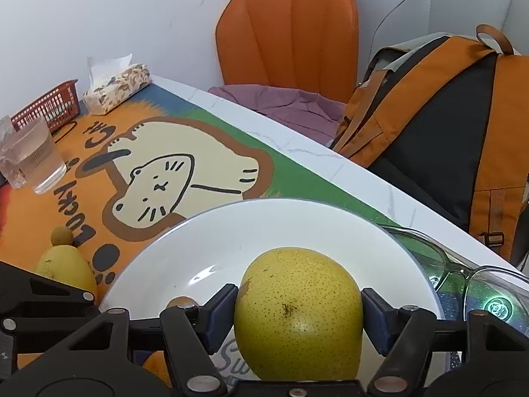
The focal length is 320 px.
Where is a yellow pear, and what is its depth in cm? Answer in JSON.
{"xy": [299, 314], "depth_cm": 11.2}
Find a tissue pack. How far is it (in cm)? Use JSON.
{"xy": [118, 87], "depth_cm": 55.1}
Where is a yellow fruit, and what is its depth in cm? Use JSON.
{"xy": [66, 264], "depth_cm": 19.6}
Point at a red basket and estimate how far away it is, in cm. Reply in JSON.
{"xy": [47, 104], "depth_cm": 54.8}
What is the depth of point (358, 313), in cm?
12.1
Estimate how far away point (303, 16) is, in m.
0.825
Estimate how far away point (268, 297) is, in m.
0.118
